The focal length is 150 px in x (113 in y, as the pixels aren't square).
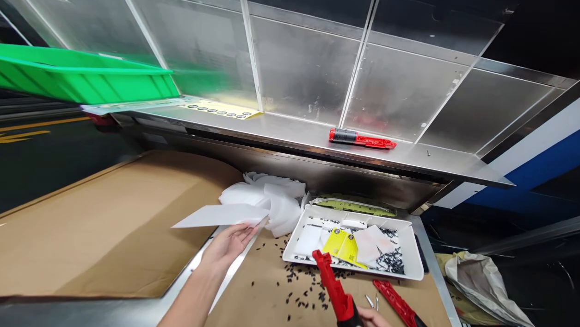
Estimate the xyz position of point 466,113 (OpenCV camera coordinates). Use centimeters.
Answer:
(38.9, -15.7, 22.9)

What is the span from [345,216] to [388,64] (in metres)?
0.57

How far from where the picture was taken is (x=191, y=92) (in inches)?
20.45

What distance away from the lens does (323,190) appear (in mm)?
685

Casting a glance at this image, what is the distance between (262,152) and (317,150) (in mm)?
338

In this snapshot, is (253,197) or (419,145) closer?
(419,145)

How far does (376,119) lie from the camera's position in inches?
13.14

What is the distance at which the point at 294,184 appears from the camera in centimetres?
63.9

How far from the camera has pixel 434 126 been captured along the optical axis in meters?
0.28

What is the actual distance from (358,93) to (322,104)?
0.316ft

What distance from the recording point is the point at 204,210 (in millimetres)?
509

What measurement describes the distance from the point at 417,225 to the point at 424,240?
7.2 centimetres

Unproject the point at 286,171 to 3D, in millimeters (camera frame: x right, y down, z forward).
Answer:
(-10, 42, 647)

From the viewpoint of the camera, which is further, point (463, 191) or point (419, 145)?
point (463, 191)

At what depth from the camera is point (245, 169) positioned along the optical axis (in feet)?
2.35

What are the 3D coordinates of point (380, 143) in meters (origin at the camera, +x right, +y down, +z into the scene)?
(0.196, -0.063, 0.299)

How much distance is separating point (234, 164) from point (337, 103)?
52.0 cm

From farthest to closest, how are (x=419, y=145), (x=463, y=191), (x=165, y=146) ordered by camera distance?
(x=165, y=146)
(x=463, y=191)
(x=419, y=145)

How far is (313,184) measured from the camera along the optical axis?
0.66 m

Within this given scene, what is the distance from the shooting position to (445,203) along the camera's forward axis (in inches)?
17.83

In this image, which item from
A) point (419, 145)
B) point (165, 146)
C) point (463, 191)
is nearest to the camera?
point (419, 145)

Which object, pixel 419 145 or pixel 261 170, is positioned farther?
pixel 261 170

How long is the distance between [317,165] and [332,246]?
35.2cm
